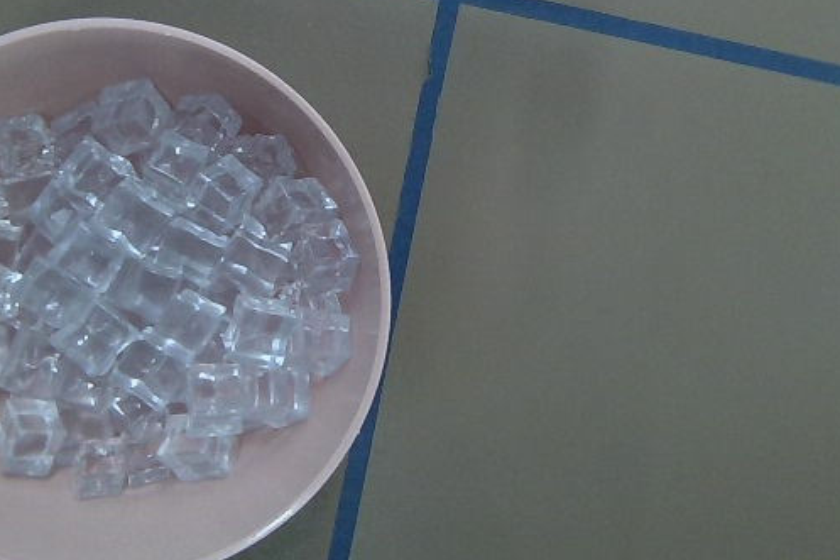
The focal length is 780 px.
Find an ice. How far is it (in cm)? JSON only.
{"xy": [31, 433], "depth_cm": 32.1}
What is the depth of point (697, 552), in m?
0.39
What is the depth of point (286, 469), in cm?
31.1
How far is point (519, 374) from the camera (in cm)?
38.5
